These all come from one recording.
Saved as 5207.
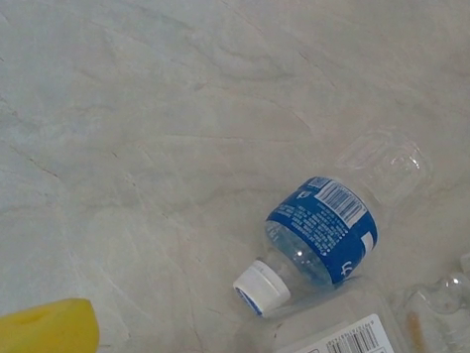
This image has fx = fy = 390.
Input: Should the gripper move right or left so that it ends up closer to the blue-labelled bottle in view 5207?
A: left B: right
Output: B
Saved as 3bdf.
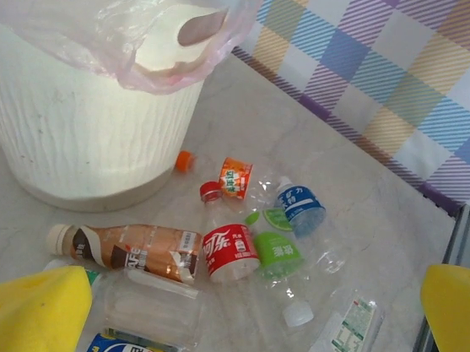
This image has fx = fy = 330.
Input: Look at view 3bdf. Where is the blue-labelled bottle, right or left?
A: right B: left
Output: A
